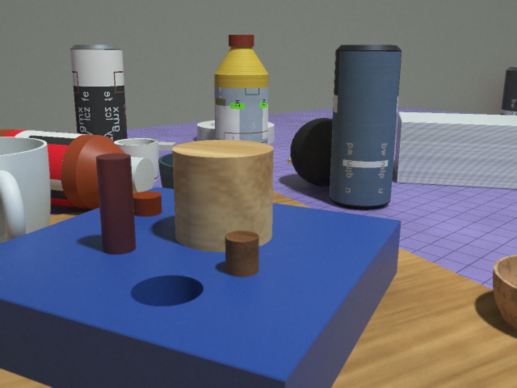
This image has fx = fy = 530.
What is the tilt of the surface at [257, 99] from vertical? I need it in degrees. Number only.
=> 0
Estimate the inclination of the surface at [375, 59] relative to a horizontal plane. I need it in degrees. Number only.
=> 90
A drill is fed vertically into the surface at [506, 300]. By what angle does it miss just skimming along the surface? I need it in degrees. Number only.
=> 9
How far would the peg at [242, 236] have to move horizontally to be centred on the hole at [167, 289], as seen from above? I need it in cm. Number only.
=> 3.6
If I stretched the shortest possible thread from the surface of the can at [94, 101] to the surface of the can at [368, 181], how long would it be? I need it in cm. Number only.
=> 24.2
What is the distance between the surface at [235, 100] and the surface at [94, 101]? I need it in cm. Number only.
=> 15.6
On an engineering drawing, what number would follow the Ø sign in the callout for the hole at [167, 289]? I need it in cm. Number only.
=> 2.9
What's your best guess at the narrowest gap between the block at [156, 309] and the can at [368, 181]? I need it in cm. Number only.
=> 11.7
